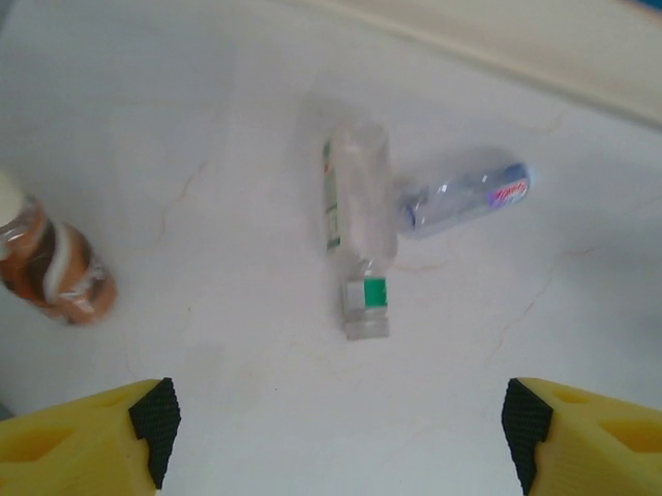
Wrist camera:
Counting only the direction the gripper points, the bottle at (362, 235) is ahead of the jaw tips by 27 cm.
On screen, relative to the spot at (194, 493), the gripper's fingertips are higher.
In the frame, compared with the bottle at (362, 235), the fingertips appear lower.
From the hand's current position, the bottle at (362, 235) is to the right.
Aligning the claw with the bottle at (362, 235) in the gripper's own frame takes 2 cm right and 8 cm down.
